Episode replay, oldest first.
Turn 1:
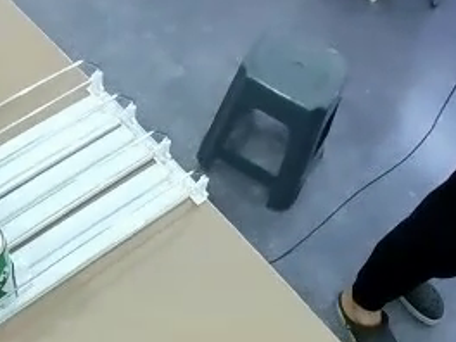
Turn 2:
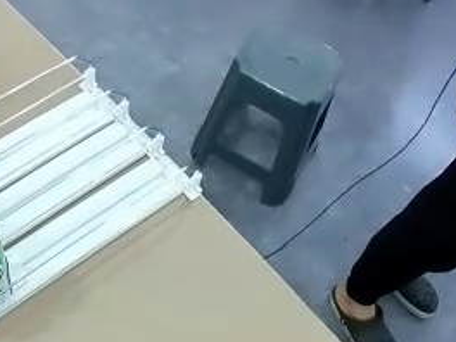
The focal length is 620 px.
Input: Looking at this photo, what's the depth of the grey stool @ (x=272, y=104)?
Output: Around 157.0cm.
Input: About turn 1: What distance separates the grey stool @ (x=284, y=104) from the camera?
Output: I'd estimate 154.2cm.
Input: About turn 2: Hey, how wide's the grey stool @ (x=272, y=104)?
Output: Somewhere near 29.5cm.
